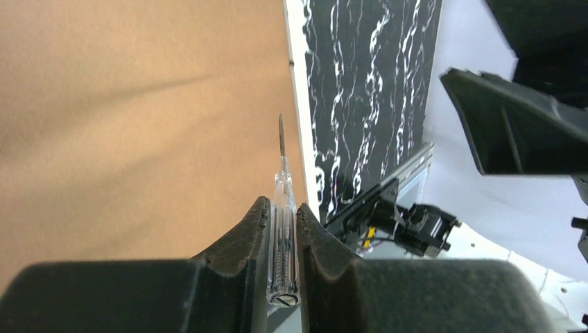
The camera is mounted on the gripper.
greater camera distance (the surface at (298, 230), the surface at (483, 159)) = the surface at (483, 159)
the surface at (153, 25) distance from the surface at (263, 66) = 10.3 cm
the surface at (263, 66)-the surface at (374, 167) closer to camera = the surface at (263, 66)
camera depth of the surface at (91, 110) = 18.7 cm
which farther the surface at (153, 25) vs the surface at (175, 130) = the surface at (175, 130)
